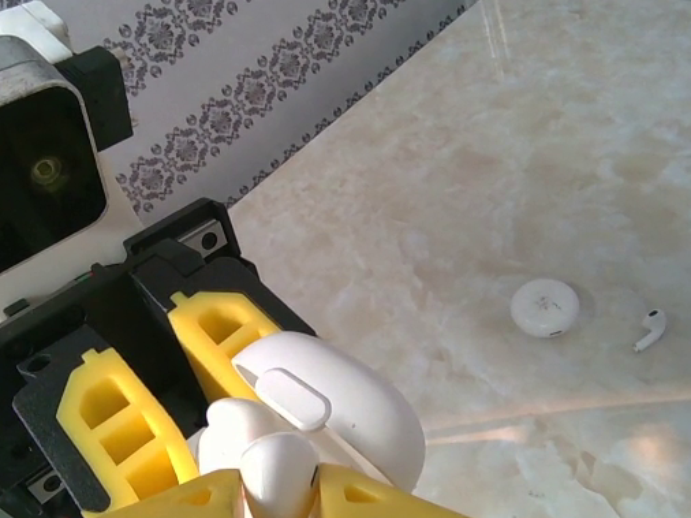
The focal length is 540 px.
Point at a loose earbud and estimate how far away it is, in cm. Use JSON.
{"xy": [652, 328], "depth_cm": 38.3}
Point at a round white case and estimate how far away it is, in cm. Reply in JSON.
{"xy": [546, 306], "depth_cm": 41.4}
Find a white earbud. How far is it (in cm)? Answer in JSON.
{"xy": [276, 485], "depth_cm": 8.4}
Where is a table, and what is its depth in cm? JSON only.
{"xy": [495, 164], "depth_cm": 54.3}
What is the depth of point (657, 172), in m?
0.453
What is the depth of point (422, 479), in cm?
40.6
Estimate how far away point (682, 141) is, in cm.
45.8
